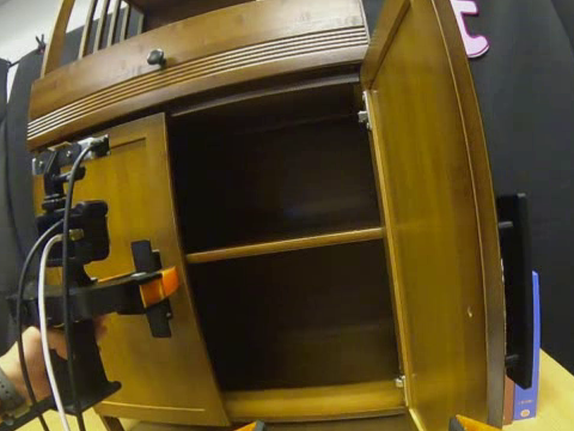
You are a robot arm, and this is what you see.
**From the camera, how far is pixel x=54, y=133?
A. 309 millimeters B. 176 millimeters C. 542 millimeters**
C

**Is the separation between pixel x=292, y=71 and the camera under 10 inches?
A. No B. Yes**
A

